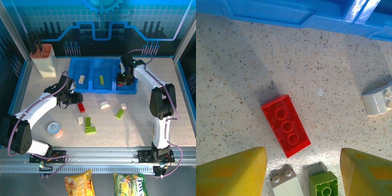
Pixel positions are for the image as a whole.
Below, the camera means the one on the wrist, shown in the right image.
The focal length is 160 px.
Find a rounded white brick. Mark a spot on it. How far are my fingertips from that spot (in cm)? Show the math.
Where the fingertips would meet: at (302, 156), depth: about 9.3 cm
Rounded white brick: at (381, 98), depth: about 21.5 cm
Ahead = object depth - fingertip depth = 21.5 - 9.3 = 12.2 cm
Right of the fingertips: about 10.9 cm
Down from the fingertips: about -3.4 cm
Distance = sqrt(ahead^2 + right^2 + down^2) = sqrt(12.2^2 + 10.9^2 + (-3.4)^2) = 16.7 cm
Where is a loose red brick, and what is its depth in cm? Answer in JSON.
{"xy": [286, 125], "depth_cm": 17.4}
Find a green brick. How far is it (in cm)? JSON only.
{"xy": [324, 185], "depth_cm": 19.7}
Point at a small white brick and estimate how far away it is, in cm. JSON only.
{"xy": [286, 183], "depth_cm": 18.5}
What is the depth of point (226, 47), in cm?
16.8
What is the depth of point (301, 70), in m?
0.197
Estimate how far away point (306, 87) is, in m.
0.200
